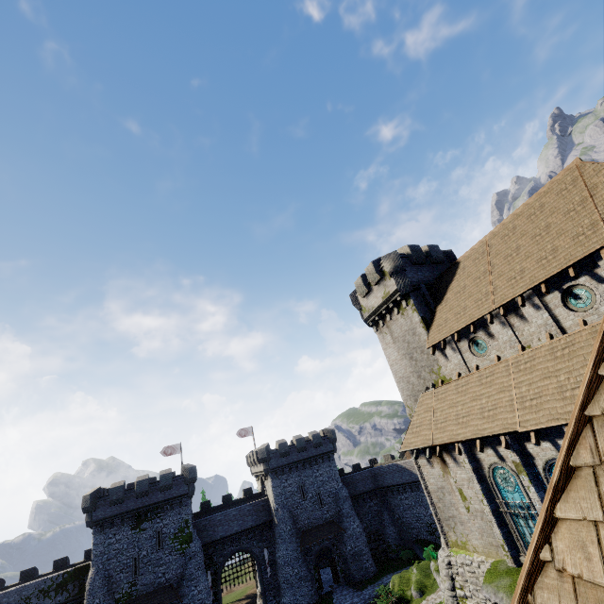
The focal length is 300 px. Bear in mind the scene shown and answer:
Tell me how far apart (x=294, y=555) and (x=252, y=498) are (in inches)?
398

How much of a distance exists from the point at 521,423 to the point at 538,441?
90cm

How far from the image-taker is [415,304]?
23.9 meters

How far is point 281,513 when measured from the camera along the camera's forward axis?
38156 mm

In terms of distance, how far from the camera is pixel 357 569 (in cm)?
3722

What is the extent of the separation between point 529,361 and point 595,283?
4412 mm

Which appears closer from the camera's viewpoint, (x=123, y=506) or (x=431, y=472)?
(x=431, y=472)

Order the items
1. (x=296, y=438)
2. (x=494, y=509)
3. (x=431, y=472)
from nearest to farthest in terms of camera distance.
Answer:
(x=494, y=509), (x=431, y=472), (x=296, y=438)

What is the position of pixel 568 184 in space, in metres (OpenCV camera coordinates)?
(14.17, -6.24, 16.05)

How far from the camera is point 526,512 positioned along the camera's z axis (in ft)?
45.5

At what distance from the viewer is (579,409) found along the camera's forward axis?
7.70 ft

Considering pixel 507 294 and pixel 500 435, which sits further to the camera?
pixel 507 294

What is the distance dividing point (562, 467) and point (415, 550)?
49.5m

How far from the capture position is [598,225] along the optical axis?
43.9 ft

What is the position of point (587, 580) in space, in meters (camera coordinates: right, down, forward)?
(1.82, 1.77, 1.92)

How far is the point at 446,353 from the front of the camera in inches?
829

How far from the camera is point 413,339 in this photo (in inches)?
952

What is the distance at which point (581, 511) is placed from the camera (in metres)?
2.09

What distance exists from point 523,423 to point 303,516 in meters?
35.3

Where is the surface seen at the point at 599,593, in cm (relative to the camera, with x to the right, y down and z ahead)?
(182, 178, 185)

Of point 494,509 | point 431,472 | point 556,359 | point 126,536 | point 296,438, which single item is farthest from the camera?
point 296,438

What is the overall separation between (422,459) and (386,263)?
14.5m
